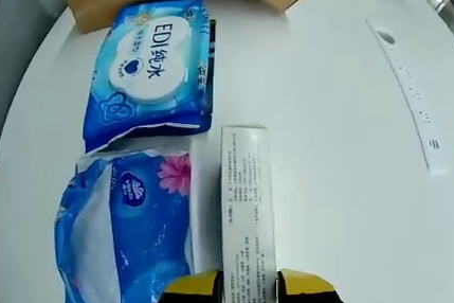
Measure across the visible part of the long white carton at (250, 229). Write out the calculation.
Real size: about 2.8 cm
Edge pixels: (222, 231), (273, 229)
Size in the image = sqrt((273 - 222)^2 + (231 - 229)^2) = 51 px
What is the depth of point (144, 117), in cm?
15.1
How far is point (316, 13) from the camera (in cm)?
27.3
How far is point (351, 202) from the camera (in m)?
0.193
